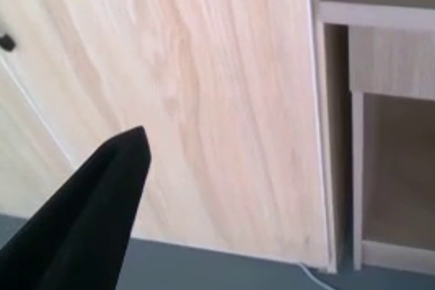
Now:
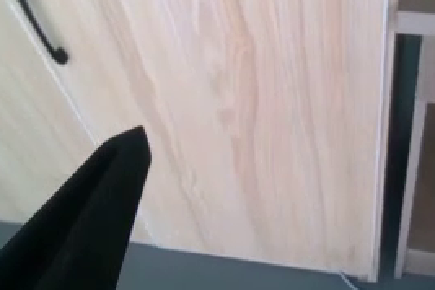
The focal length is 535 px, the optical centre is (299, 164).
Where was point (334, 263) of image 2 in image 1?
[292, 253]
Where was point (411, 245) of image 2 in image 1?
[366, 236]
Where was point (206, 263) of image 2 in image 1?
[170, 252]
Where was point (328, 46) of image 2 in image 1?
[258, 35]
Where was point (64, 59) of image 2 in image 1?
[11, 46]
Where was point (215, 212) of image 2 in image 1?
[172, 201]
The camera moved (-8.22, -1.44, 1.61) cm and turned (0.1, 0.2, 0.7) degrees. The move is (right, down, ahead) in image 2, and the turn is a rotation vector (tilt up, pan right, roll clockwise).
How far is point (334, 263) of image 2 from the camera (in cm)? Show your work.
Match in image 1: (292, 253)
Lens distortion: small
With the camera's turn undone = (292, 253) rotated by (-0.1, -0.2, -0.7) degrees = (291, 254)
Parallax in x = 291 − 334 = -43 px
Pixels from centre = 291 − 299 = -8 px
Depth = (focal length × move right − pixels from centre × move ahead) ÷ parallax = (535 × (-8.22) − (-8) × 1.61) ÷ (-43) = (-4397.7 − (-12.88)) ÷ (-43) = -4384.82 ÷ (-43) = 102.0 cm
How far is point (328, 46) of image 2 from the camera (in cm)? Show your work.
Match in image 1: (258, 35)
Lens distortion: small
With the camera's turn undone = (258, 35) rotated by (-0.1, -0.2, -0.7) degrees = (255, 36)
Parallax in x = 255 − 328 = -73 px
Pixels from centre = 255 − 299 = -44 px
Depth = (focal length × move right − pixels from centre × move ahead) ÷ parallax = (535 × (-8.22) − (-44) × 1.61) ÷ (-73) = (-4397.7 − (-70.84)) ÷ (-73) = -4326.86 ÷ (-73) = 59.3 cm
